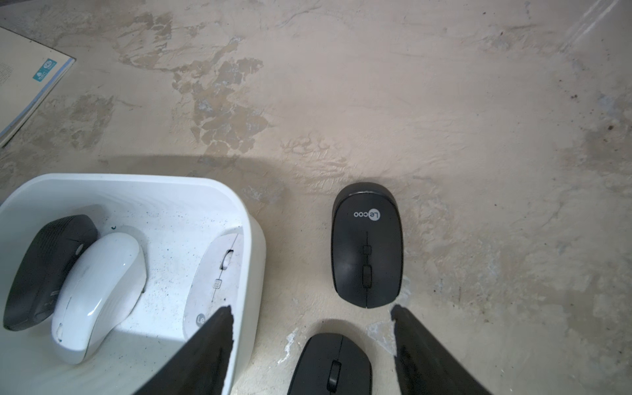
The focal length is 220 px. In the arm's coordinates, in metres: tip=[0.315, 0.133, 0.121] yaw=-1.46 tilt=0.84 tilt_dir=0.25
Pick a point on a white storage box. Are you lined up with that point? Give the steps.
White storage box: pixel (174, 211)
Where the gripper would land if lowered vertically: (331, 304)
Gap right in the image: about -0.171 m
Gap up in the image: about 0.083 m
Image right, in the arm's axes = (cos(yaw), sin(yaw)) = (cos(-1.46), sin(-1.46)) = (0.111, -0.994)
Image up, in the arm's axes = (-sin(yaw), cos(yaw)) = (0.994, 0.111)
Move = gap right * image right + gap up * image up = -0.171 * (0.111, -0.994) + 0.083 * (0.994, 0.111) = (0.064, 0.179) m
Goal = tip + move = (0.315, 0.133) + (0.064, 0.179) = (0.379, 0.312) m
Distance to move = sqrt(0.064^2 + 0.179^2) = 0.190 m
Lined up (within 0.02 m)? 0.190 >= 0.02, so no
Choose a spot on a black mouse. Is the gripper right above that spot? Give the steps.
Black mouse: pixel (367, 242)
Where the gripper would land if lowered vertically: (331, 304)
Gap right in the image: about 0.031 m
Gap up in the image: about 0.046 m
Image right, in the arm's axes = (cos(yaw), sin(yaw)) = (cos(-1.46), sin(-1.46)) = (0.111, -0.994)
Image up, in the arm's axes = (-sin(yaw), cos(yaw)) = (0.994, 0.111)
Move = gap right * image right + gap up * image up = 0.031 * (0.111, -0.994) + 0.046 * (0.994, 0.111) = (0.049, -0.026) m
Goal = tip + move = (0.315, 0.133) + (0.049, -0.026) = (0.364, 0.107) m
Distance to move = sqrt(0.049^2 + (-0.026)^2) = 0.055 m
Lined up (within 0.02 m)? 0.055 >= 0.02, so no
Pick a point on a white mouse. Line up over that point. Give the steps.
White mouse: pixel (104, 284)
Where the gripper would land if lowered vertically: (331, 304)
Gap right in the image: about -0.206 m
Gap up in the image: about 0.013 m
Image right, in the arm's axes = (cos(yaw), sin(yaw)) = (cos(-1.46), sin(-1.46)) = (0.111, -0.994)
Image up, in the arm's axes = (-sin(yaw), cos(yaw)) = (0.994, 0.111)
Move = gap right * image right + gap up * image up = -0.206 * (0.111, -0.994) + 0.013 * (0.994, 0.111) = (-0.010, 0.206) m
Goal = tip + move = (0.315, 0.133) + (-0.010, 0.206) = (0.305, 0.339) m
Distance to move = sqrt((-0.010)^2 + 0.206^2) = 0.206 m
Lined up before the move (within 0.02 m)? 0.206 >= 0.02, so no
